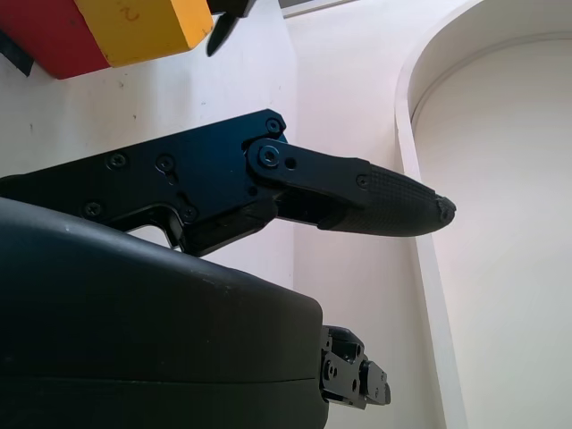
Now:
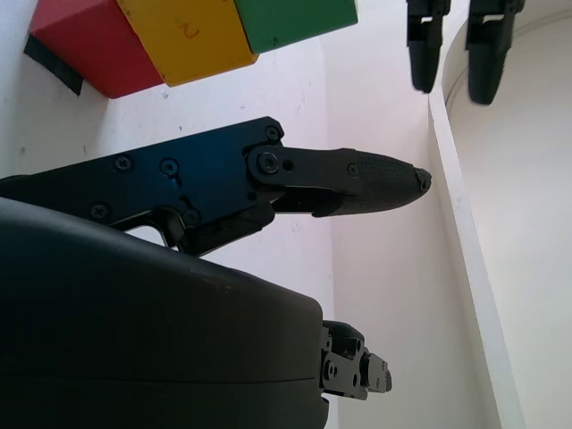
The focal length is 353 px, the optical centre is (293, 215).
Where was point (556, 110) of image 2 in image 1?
[512, 124]
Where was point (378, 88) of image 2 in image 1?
[348, 98]
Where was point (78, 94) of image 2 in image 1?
[27, 74]
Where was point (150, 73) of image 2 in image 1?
[96, 56]
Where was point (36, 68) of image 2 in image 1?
out of view
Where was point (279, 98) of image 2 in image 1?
[244, 101]
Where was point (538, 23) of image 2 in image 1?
[496, 44]
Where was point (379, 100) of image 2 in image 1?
[349, 110]
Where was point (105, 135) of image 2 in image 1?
[54, 114]
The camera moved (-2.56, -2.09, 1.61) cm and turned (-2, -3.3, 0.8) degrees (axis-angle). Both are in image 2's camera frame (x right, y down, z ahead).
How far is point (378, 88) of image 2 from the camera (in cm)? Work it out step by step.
Same point in image 1: (348, 98)
Lens distortion: small
Corrected for the turn = (348, 98) rotated by (2, 3.3, -0.8) degrees = (368, 82)
Parallax in x = 368 − 378 = -10 px
Pixels from centre = 368 − 293 = 75 px
Depth = (focal length × move right − pixels from centre × move ahead) / parallax = (353 × (-2.56) − 75 × 1.61) / (-10) = (-903.68 − 120.75) / (-10) = -1024.43 / (-10) = 102.4 cm
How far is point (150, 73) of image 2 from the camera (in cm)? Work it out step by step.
Same point in image 1: (96, 56)
Lens distortion: small
Corrected for the turn = (96, 56) rotated by (2, 3.3, -0.8) degrees = (117, 49)
Parallax in x = 117 − 150 = -33 px
Pixels from centre = 117 − 293 = -176 px
Depth = (focal length × move right − pixels from centre × move ahead) / parallax = (353 × (-2.56) − (-176) × 1.61) / (-33) = (-903.68 − (-283.36)) / (-33) = -620.32 / (-33) = 18.8 cm
